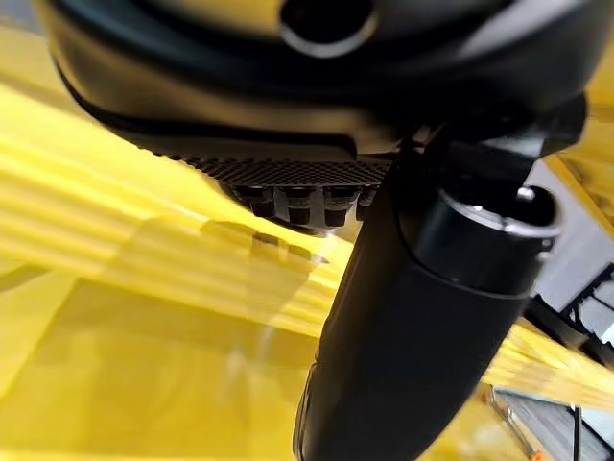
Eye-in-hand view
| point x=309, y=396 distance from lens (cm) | 9.7 |
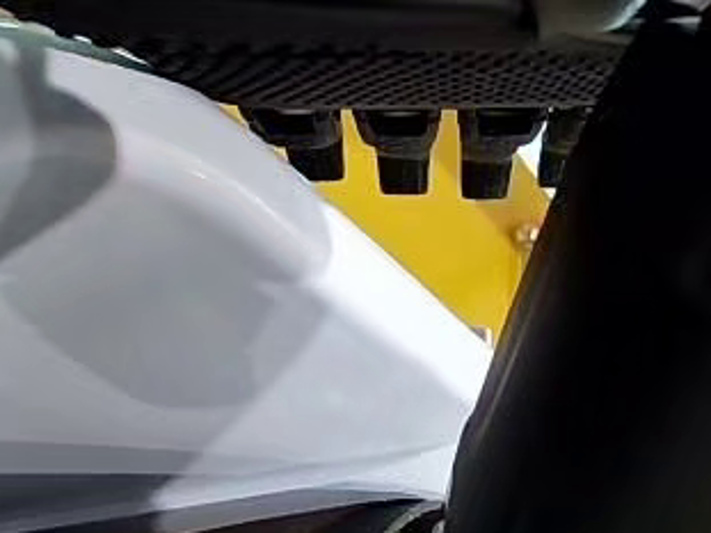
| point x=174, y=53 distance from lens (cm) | 7.7 |
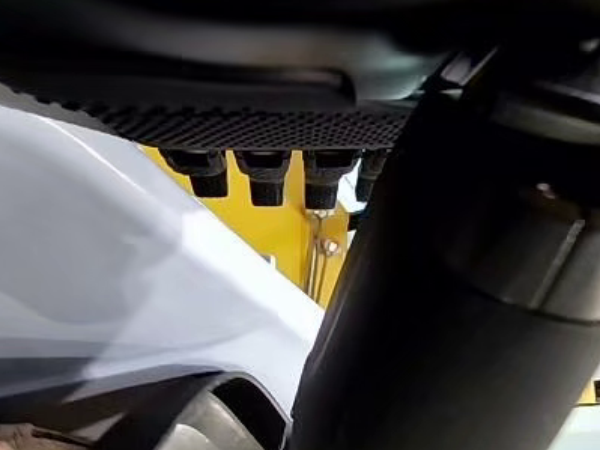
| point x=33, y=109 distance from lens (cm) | 9.5 |
